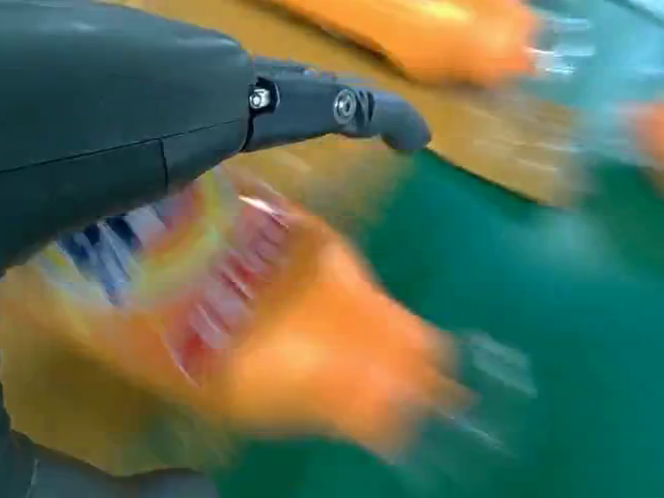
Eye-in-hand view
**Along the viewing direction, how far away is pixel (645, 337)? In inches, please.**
8.7

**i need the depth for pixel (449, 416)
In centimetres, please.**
18.1

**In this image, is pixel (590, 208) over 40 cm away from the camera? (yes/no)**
No.

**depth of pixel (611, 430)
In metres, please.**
0.191

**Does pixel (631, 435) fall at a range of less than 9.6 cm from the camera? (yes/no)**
No.

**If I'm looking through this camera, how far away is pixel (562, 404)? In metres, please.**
0.194

